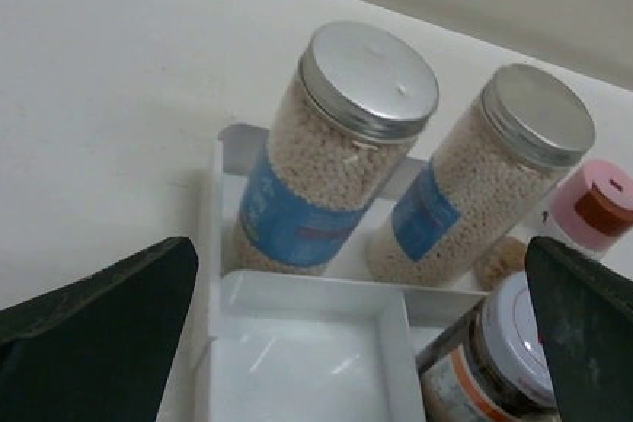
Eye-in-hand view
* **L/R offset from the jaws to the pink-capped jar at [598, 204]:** right by 13.0 centimetres
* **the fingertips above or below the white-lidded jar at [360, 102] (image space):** below
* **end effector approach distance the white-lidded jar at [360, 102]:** 7.7 centimetres
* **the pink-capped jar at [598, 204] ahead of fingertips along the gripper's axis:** 11.2 centimetres
